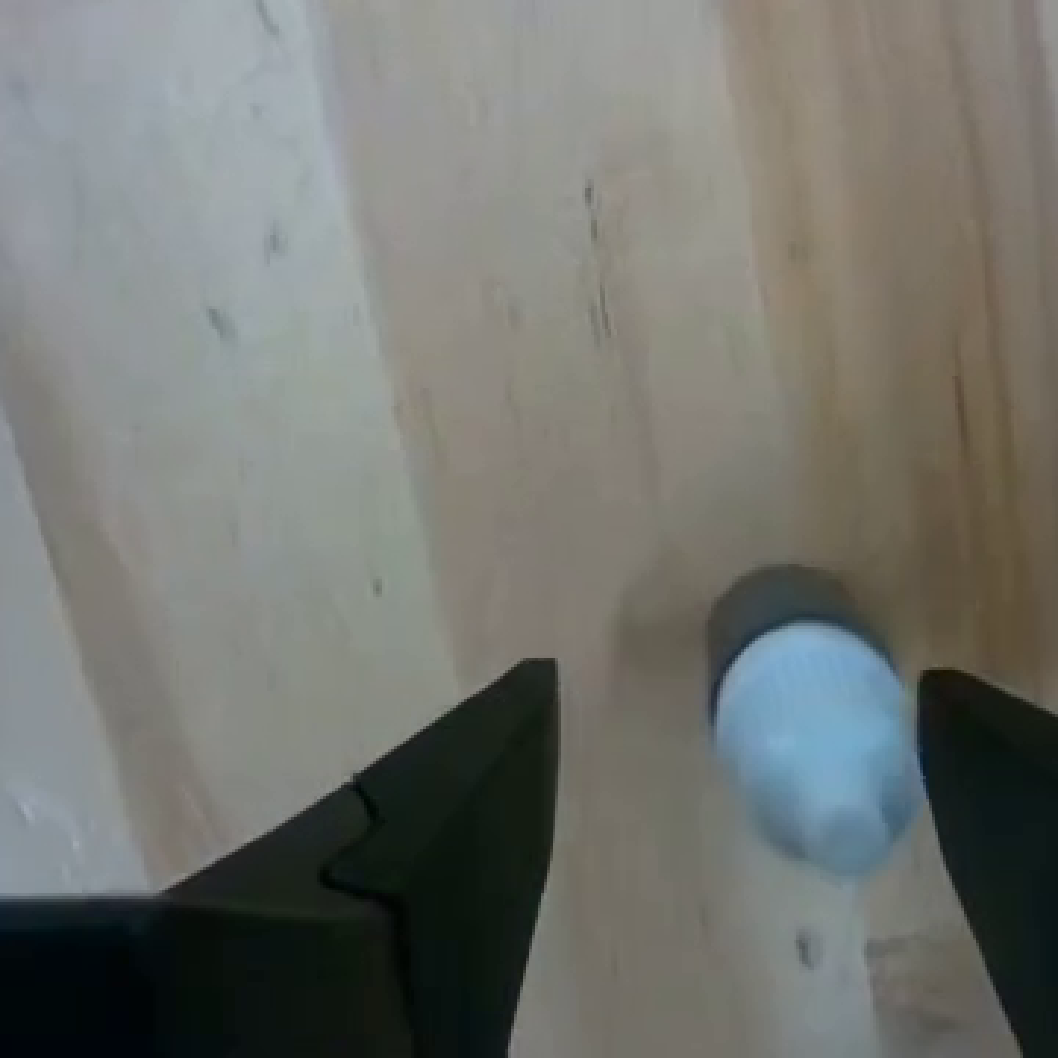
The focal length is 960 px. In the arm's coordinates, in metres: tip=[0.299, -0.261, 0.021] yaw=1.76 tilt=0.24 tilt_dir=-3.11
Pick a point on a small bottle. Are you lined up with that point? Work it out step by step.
Small bottle: at (812, 727)
Where the gripper would land: (742, 703)
Gap right in the picture ≈ 0.004 m
Gap up in the picture ≈ 0.003 m
Picture right, in the arm's axes = (cos(yaw), sin(yaw)) = (cos(1.76), sin(1.76)) = (-0.188, 0.982)
Picture up, in the arm's axes = (-sin(yaw), cos(yaw)) = (-0.982, -0.188)
Move = gap right · picture right + gap up · picture up = 0.004 · (-0.188, 0.982) + 0.003 · (-0.982, -0.188) = (-0.004, 0.003) m
New position = tip + move = (0.299, -0.261) + (-0.004, 0.003) = (0.295, -0.258) m
Distance to move = √((-0.004)² + 0.003²) = 0.005 m
Lined up (within 0.02 m)? 0.005 < 0.02, so yes
